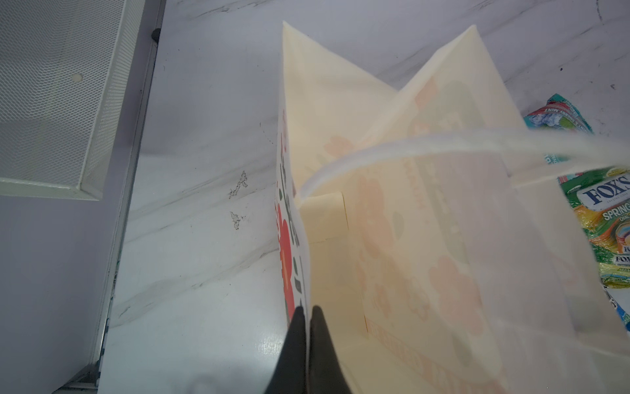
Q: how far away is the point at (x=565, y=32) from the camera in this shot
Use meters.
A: Around 0.409 meters.
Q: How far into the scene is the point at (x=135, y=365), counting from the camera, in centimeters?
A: 31.8 centimeters from the camera.
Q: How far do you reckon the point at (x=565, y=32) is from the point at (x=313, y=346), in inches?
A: Roughly 26.2 inches in a straight line.
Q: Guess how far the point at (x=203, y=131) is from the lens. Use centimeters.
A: The depth is 38.2 centimeters.
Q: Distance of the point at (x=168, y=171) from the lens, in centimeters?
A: Close to 37.0 centimeters.
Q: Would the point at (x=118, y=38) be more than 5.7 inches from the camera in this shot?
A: yes
